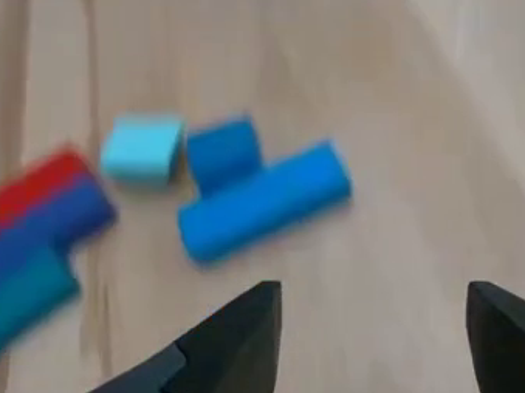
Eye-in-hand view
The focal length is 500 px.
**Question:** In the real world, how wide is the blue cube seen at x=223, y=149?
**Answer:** About 33 millimetres.

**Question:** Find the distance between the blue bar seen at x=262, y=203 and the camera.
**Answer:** About 216 millimetres.

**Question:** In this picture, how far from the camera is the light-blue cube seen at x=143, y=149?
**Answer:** About 238 millimetres.

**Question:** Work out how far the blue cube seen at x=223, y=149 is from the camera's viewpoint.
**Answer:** About 229 millimetres.

